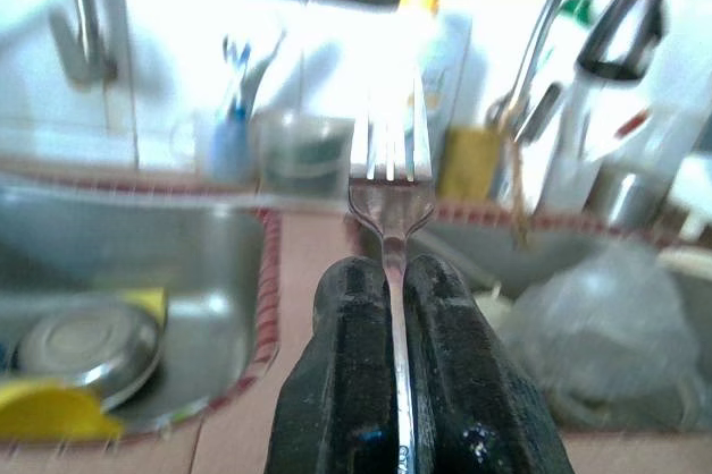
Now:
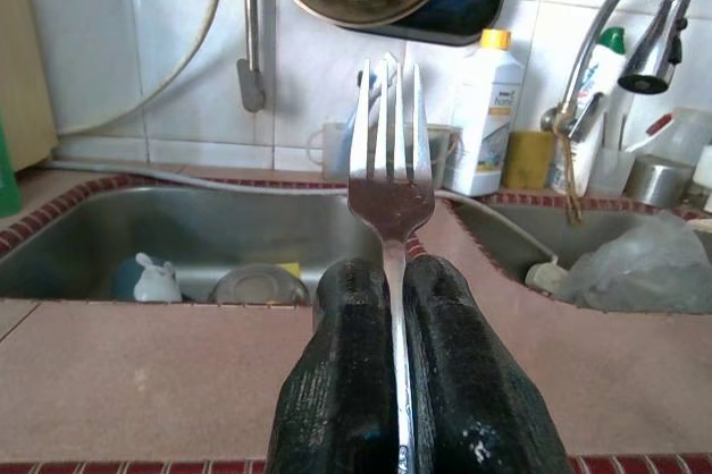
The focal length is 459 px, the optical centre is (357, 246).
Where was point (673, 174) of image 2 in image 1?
[646, 188]
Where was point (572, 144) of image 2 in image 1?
[523, 147]
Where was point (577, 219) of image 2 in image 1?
[525, 241]
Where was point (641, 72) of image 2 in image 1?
[606, 52]
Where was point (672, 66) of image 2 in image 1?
[650, 49]
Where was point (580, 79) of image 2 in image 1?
[534, 64]
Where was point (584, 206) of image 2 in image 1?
[534, 226]
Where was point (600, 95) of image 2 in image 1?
[556, 87]
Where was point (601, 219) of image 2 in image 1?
[555, 242]
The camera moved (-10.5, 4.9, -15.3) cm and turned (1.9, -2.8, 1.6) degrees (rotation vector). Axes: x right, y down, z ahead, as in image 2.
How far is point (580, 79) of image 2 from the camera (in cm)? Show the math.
In image 1: (534, 64)
Lens distortion: small
With the camera's turn undone = (534, 64) rotated by (-1.9, 2.8, -1.6) degrees = (553, 73)
Parallax in x = 553 - 580 = -27 px
Pixels from centre = 553 - 357 = 196 px
Depth = (focal length * move right - pixels from centre * move ahead) / parallax = (459 * (-10.5) - 196 * (-15.3)) / (-27) = (-4819.5 - (-2998.8)) / (-27) = -1820.7 / (-27) = 67.4 cm
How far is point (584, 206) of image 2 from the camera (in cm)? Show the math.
In image 1: (534, 226)
Lens distortion: small
With the camera's turn undone = (534, 226) rotated by (-1.9, 2.8, -1.6) degrees = (560, 236)
Parallax in y = 236 - 206 = 30 px
Pixels from centre = 236 - 246 = -10 px
Depth = (focal length * move down - pixels from centre * move ahead) / parallax = (459 * 4.9 - (-10) * (-15.3)) / 30 = (2249.1 - 153) / 30 = 2096.1 / 30 = 69.9 cm
